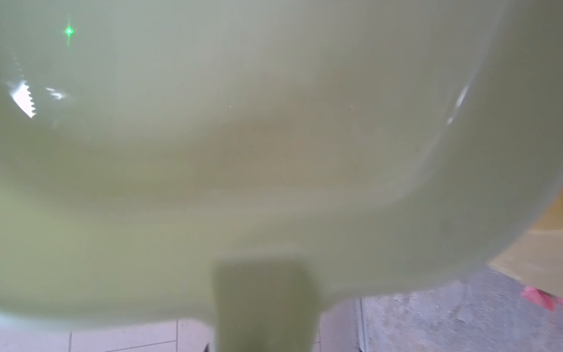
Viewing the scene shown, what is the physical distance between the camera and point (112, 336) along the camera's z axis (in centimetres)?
32.7

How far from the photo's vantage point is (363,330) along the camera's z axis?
1.582 ft

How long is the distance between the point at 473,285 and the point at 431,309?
0.063 meters

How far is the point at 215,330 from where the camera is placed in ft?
0.226

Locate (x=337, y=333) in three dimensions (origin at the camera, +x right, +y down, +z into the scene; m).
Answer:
(0.093, 0.259, 0.507)

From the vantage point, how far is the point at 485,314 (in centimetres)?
36.0

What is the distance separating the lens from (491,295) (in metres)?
0.359

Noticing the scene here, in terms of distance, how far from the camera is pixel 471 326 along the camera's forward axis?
0.370 m

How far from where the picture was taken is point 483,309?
363mm

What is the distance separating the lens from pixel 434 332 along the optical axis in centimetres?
39.9

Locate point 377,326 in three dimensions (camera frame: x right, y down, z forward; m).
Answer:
(0.146, 0.221, 0.463)

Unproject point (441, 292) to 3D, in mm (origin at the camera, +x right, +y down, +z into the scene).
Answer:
(202, 142, 397)

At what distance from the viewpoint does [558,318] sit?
0.316 meters
